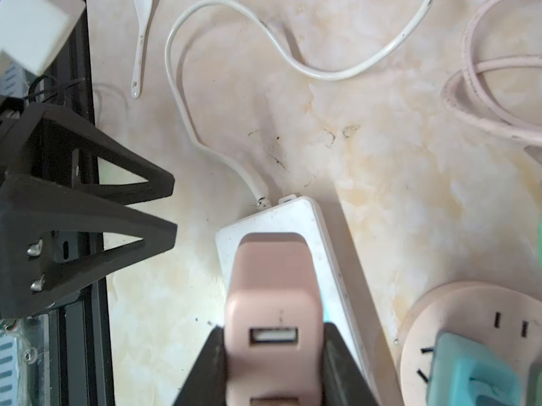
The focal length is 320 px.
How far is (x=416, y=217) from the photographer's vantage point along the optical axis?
22.8 centimetres

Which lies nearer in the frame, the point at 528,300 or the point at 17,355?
the point at 528,300

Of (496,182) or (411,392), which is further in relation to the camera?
(496,182)

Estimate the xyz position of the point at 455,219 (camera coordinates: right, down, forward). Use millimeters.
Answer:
(127, 9, 220)

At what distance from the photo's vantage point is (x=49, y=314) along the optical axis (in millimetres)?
312

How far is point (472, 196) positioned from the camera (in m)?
0.22

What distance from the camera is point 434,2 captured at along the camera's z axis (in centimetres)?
24.0

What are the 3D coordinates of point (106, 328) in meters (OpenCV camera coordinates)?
(-0.146, 0.101, 0.298)

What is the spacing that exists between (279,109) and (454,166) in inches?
5.62

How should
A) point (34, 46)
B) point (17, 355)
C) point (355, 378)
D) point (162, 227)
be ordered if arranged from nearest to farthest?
1. point (355, 378)
2. point (34, 46)
3. point (162, 227)
4. point (17, 355)

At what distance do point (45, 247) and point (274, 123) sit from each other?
0.18 meters

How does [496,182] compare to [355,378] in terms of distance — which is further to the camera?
[496,182]

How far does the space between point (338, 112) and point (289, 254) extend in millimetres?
181

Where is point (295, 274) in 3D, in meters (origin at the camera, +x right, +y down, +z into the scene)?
(0.007, 0.018, 0.089)

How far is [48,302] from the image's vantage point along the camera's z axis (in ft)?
0.54

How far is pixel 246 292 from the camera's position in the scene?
8.3cm

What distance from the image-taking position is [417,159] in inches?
9.11

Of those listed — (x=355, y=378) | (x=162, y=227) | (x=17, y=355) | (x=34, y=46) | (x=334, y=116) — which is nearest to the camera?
(x=355, y=378)

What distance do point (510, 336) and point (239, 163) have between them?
8.23 inches

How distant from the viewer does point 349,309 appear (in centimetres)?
21.4

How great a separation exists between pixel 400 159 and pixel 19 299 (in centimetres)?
24.0

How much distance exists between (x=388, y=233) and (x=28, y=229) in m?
0.21

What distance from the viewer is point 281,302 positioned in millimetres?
82
